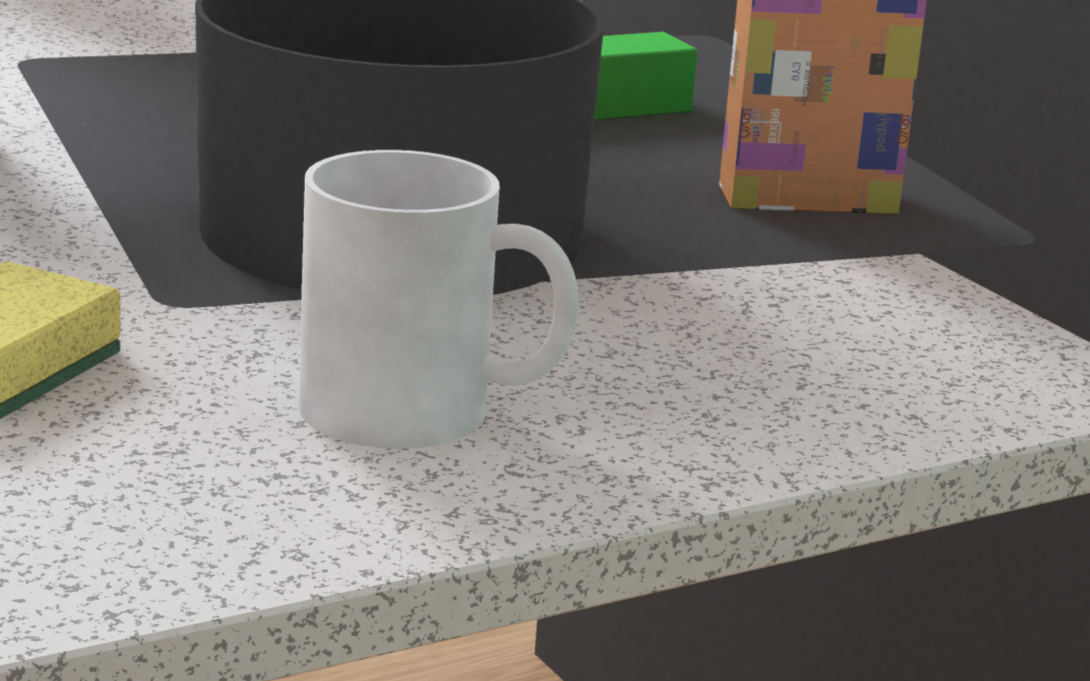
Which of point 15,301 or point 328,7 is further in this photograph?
point 328,7

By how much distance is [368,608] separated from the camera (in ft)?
2.721

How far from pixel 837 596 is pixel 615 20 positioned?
0.547 meters

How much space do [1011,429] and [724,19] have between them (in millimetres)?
947

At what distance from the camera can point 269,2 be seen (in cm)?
119.7

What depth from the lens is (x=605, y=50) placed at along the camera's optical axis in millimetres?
1376

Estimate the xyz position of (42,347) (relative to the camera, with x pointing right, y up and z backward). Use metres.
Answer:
(-0.208, -0.003, -0.953)

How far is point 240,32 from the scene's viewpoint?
3.886 ft

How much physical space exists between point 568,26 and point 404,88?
0.165 meters

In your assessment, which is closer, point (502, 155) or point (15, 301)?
point (15, 301)

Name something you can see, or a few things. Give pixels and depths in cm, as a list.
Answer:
- pot (392, 107): 104.9 cm

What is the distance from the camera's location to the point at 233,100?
1081mm

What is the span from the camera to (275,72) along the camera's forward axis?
3.469ft

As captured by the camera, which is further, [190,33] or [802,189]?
[190,33]

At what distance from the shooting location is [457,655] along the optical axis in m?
2.323

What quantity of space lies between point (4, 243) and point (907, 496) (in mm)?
461

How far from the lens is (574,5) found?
1.177 meters

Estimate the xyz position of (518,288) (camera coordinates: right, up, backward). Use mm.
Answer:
(-13, 25, -1112)
